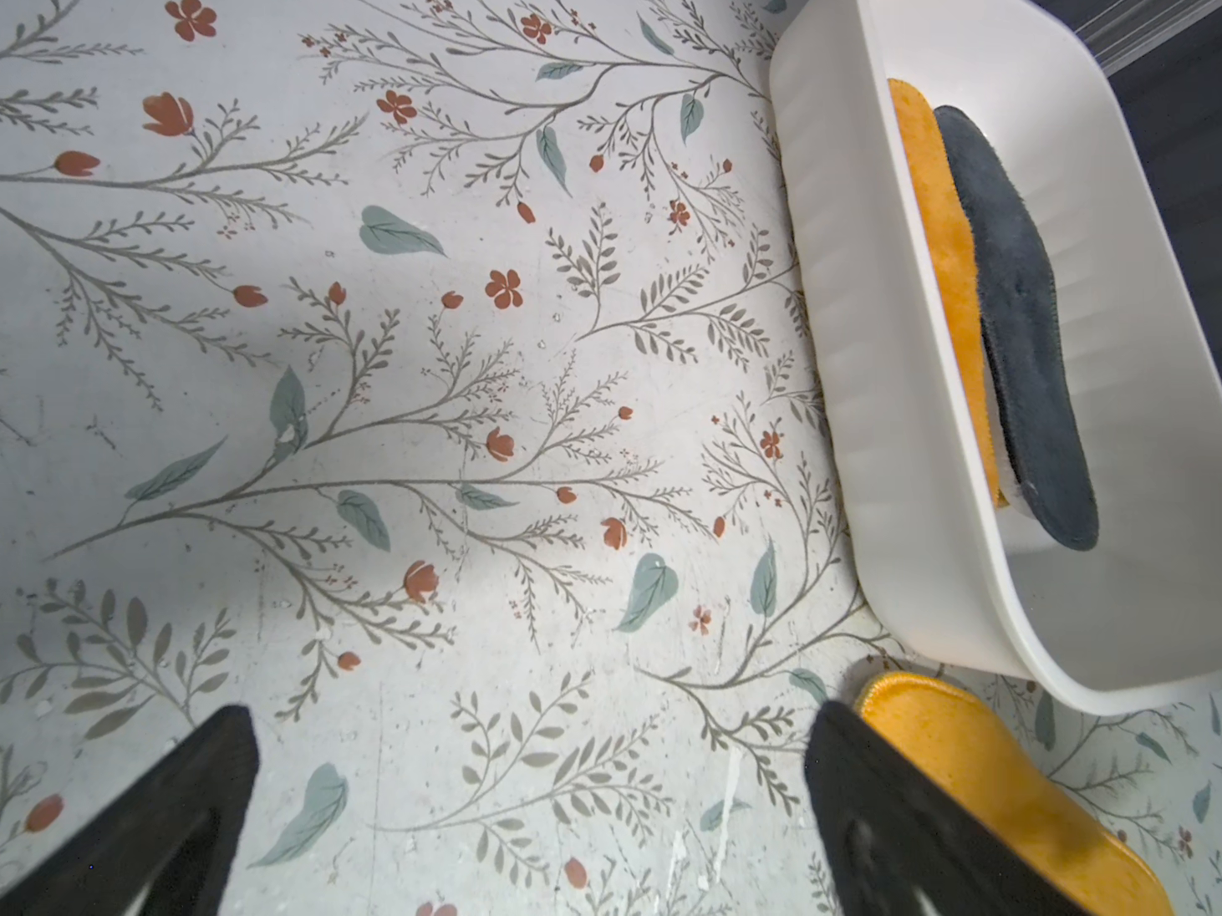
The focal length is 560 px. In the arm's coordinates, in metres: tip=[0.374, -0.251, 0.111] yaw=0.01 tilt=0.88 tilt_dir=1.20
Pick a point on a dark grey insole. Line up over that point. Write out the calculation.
Dark grey insole: pixel (1030, 348)
Going straight down, the gripper lands at: (407, 679)
Offset right in the image: about 0.328 m
Offset up in the image: about 0.148 m
Image right, in the arm's axes = (cos(yaw), sin(yaw)) = (cos(0.01), sin(0.01)) = (1.000, 0.010)
Image up, in the arm's axes = (-sin(yaw), cos(yaw)) = (-0.010, 1.000)
Move = offset right * image right + offset up * image up = 0.328 * (1.000, 0.010) + 0.148 * (-0.010, 1.000) = (0.327, 0.151) m
Target = tip + move = (0.374, -0.251) + (0.327, 0.151) = (0.701, -0.100) m
Length of the move = sqrt(0.327^2 + 0.151^2) = 0.360 m
Lined up already (within 0.02 m)? 0.360 >= 0.02, so no
